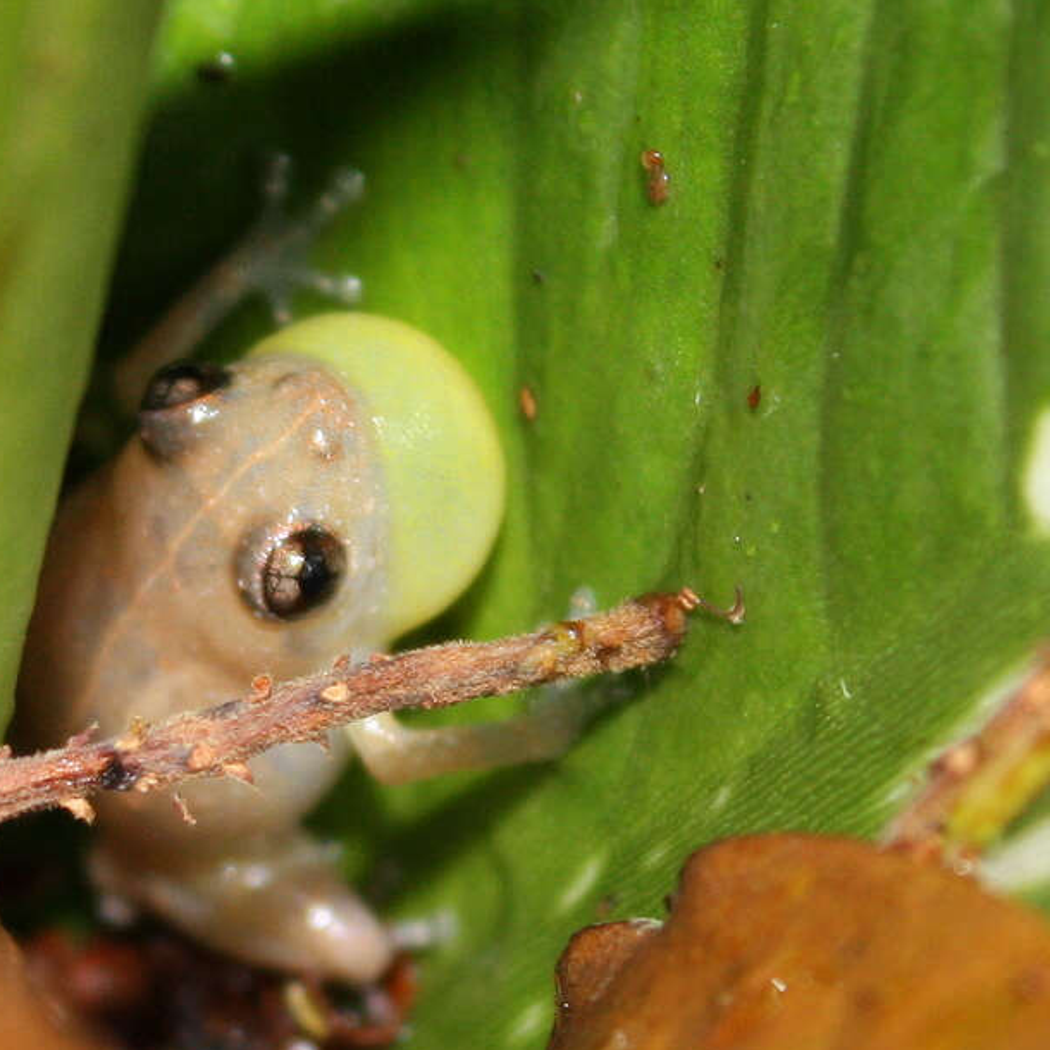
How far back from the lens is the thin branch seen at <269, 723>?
7.3 cm
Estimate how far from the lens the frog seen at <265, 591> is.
9.1 cm
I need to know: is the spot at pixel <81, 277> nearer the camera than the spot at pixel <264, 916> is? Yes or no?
yes
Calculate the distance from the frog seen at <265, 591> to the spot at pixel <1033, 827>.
3.3 cm
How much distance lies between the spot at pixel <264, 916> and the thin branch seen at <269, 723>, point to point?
2.4 cm
